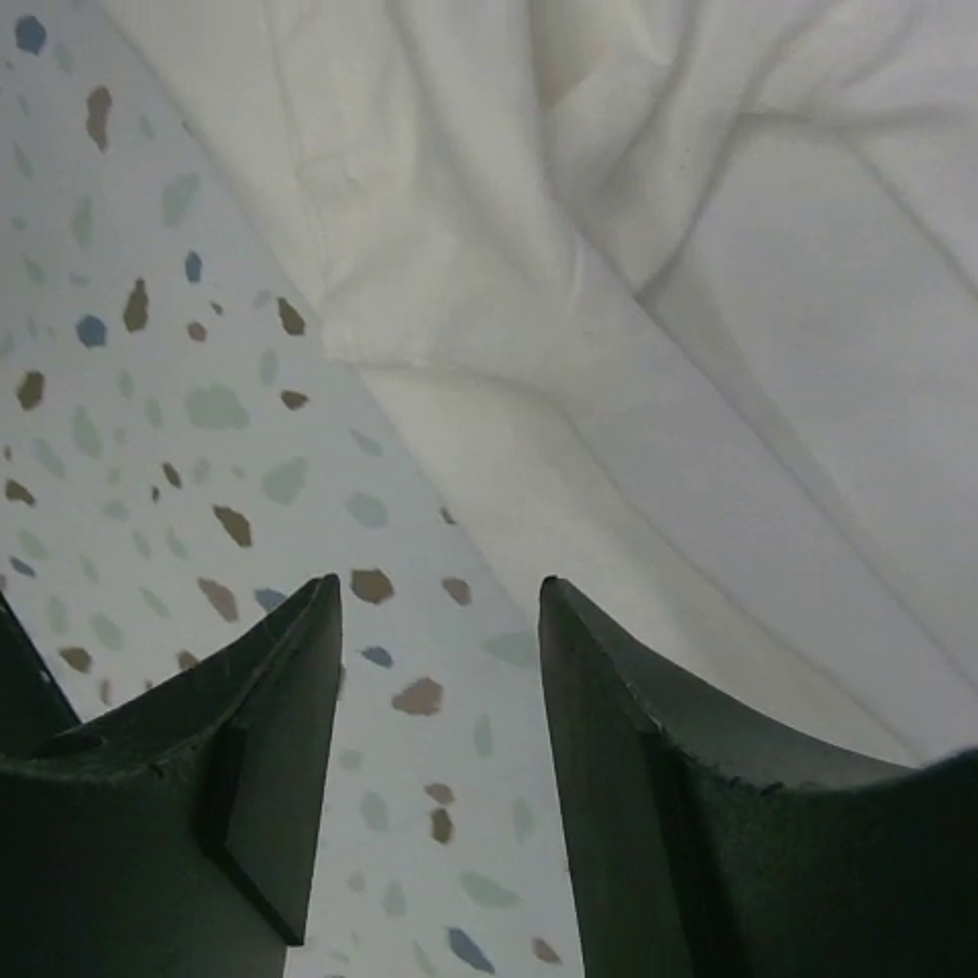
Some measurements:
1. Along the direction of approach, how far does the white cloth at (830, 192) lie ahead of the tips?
3.0 in
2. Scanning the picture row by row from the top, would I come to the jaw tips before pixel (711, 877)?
Yes
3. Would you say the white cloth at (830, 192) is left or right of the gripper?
Right
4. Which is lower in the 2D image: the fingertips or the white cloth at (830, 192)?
The fingertips
